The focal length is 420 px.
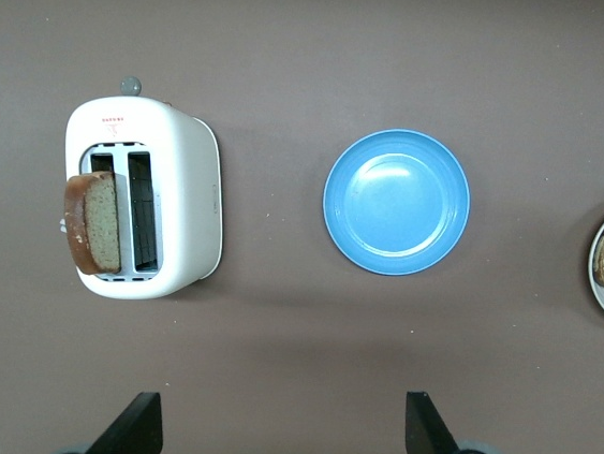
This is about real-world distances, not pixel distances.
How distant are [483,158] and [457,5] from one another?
20.7cm

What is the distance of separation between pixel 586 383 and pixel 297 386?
42.2cm

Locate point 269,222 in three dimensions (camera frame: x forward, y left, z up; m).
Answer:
(0.602, 0.046, 0.006)

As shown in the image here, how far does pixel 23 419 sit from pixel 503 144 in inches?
33.04

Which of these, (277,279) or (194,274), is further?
(277,279)

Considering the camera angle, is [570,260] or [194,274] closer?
[194,274]

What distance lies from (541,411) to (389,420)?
0.22 metres

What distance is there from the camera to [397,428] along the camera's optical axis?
60.8 centimetres

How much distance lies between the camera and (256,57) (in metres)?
0.59

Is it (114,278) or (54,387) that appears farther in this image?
(54,387)

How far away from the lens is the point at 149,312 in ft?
2.05

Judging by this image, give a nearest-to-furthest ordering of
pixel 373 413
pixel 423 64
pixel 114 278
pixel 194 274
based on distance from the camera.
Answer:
pixel 114 278 → pixel 194 274 → pixel 423 64 → pixel 373 413

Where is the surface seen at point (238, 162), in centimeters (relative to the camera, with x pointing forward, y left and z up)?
(60.0, 9.0, 9.1)

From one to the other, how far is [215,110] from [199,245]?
21.2 centimetres

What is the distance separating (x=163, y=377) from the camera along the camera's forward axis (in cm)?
63.1

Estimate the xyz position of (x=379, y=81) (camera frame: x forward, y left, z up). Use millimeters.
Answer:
(577, -106, 200)

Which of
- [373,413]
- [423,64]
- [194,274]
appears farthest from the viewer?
[373,413]

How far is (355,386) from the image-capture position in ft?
2.00

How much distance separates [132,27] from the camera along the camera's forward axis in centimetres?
59.8

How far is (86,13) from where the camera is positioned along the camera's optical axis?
1.973 ft

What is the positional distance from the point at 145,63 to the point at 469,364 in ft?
2.09

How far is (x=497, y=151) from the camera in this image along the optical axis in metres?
0.57

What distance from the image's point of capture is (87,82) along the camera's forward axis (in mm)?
608
